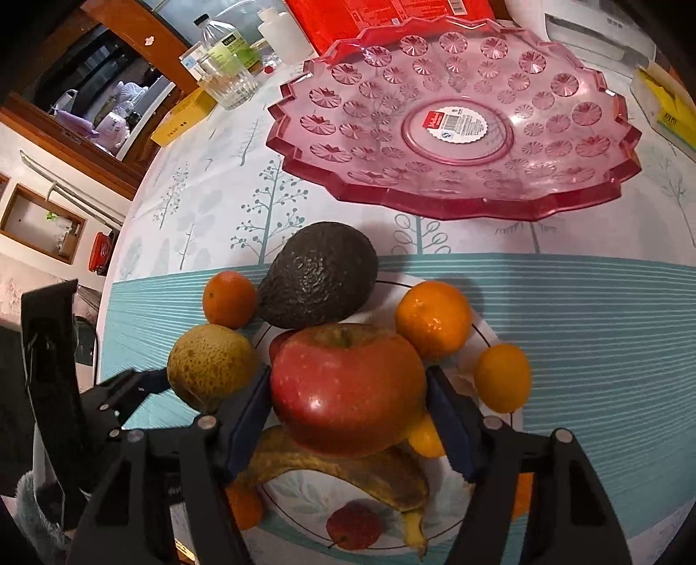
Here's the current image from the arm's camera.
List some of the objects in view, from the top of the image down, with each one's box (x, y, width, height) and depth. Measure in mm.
yellow box: [151, 88, 66, 59]; 356 mm
black avocado: [257, 222, 121, 107]; 129 mm
small orange fruit: [202, 271, 55, 58]; 174 mm
white round plate: [252, 272, 270, 283]; 148 mm
small orange fruit: [395, 281, 77, 78]; 120 mm
small orange fruit: [474, 343, 58, 70]; 107 mm
small orange fruit: [407, 412, 38, 46]; 114 mm
brown banana: [236, 425, 193, 133]; 114 mm
small orange fruit: [225, 483, 39, 47]; 138 mm

